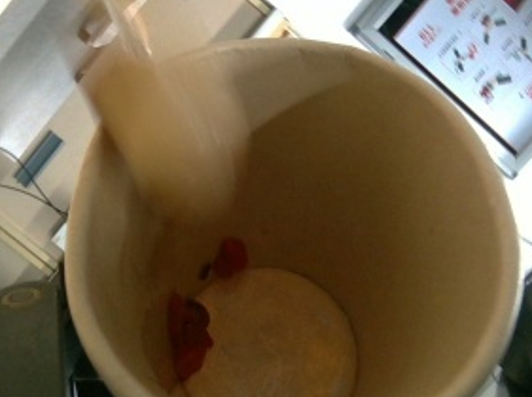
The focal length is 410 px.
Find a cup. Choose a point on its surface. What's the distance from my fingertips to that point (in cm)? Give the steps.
Where the fingertips would meet: pixel (264, 214), depth ≈ 11.2 cm
Cup: pixel (370, 210), depth ≈ 11.3 cm
Ahead = object depth − fingertip depth = 11.3 − 11.2 = 0.1 cm
Right of the fingertips ≈ 2.9 cm
Down from the fingertips ≈ -0.1 cm
Distance = √(ahead² + right² + down²) = √(0.1² + 2.9² + (-0.1)²) = 2.9 cm
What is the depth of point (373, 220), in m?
0.11
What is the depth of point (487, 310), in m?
0.07
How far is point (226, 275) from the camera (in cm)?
15.6
